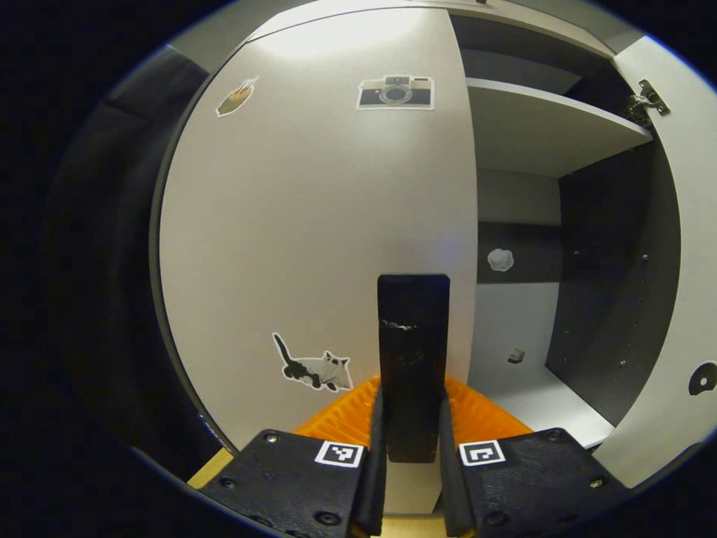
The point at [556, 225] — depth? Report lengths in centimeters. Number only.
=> 34.2
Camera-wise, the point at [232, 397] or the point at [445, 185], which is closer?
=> point at [445, 185]
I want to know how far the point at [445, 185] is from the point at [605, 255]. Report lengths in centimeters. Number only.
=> 30.5
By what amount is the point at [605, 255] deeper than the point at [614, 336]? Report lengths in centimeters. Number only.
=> 3.2
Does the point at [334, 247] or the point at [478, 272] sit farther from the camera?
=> point at [478, 272]
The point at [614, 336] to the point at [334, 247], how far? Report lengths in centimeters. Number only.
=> 36.2
